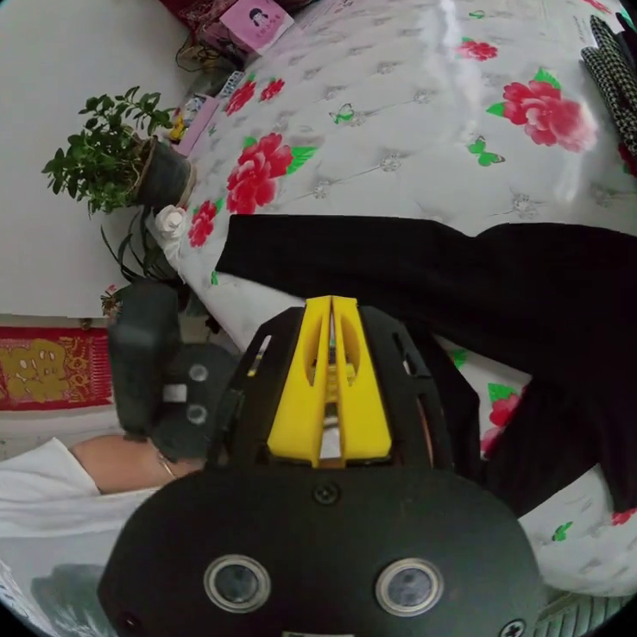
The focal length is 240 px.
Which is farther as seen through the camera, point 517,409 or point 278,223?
point 278,223

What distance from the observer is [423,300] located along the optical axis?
29.1 centimetres

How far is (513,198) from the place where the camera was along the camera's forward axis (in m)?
0.226

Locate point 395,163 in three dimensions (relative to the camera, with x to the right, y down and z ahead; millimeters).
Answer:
(120, -235, 313)

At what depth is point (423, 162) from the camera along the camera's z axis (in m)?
0.290

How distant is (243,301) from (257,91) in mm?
643

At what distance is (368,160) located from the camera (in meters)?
0.337

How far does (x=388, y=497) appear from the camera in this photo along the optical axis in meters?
0.045

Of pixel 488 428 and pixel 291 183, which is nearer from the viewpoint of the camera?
pixel 488 428

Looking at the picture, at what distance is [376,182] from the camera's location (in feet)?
1.084

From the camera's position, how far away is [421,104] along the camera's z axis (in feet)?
0.922

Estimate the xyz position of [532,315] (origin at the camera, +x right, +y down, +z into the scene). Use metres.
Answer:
(0.246, 0.000, 0.212)

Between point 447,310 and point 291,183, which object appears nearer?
point 447,310

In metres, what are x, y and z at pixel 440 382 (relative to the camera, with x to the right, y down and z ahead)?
(0.152, 0.082, 0.275)

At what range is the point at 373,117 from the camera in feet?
1.080

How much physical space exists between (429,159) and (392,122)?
0.347 feet

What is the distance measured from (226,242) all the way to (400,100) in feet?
1.512

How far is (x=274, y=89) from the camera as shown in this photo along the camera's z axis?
47.0 cm

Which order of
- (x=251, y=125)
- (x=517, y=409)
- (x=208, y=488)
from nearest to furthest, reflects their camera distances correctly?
(x=208, y=488) → (x=517, y=409) → (x=251, y=125)

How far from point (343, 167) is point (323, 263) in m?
0.173

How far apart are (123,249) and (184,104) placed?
698 mm

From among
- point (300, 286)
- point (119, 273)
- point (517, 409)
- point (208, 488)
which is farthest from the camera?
point (119, 273)

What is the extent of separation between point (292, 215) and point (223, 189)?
284 millimetres
